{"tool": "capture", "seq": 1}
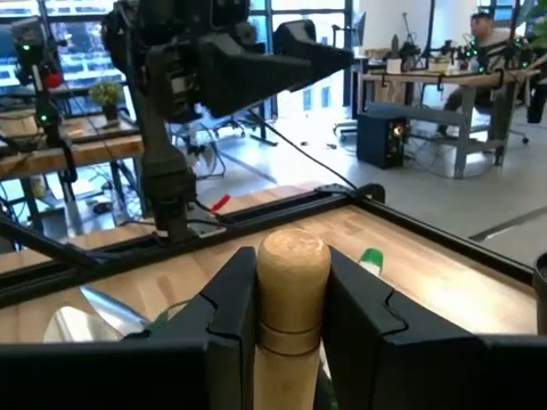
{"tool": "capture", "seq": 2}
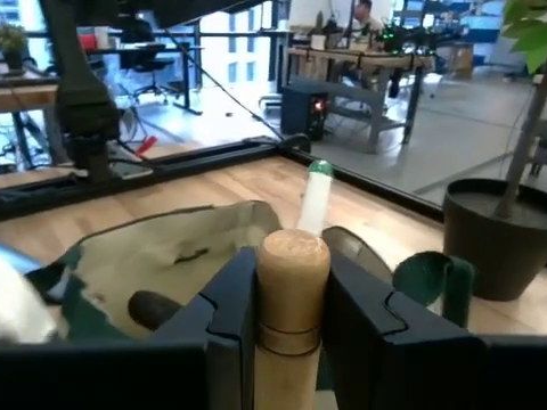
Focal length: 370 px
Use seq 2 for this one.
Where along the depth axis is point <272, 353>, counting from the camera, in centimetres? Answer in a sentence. Seen from the camera, point <272, 353> lies at a depth of 9 centimeters.
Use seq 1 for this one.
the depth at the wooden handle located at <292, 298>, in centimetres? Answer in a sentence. The camera depth at the wooden handle located at <292, 298> is 9 centimeters.
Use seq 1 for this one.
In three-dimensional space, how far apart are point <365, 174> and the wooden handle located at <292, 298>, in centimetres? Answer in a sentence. The straight-line distance between point <365, 174> and the wooden handle located at <292, 298> is 350 centimeters.
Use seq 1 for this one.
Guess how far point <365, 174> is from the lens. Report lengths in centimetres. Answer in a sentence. From the lens, point <365, 174> is about 347 centimeters away.
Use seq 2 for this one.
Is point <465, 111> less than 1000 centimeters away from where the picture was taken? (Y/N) Y.
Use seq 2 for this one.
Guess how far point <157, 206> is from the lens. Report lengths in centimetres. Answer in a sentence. From where the picture was taken, point <157, 206> is about 55 centimeters away.
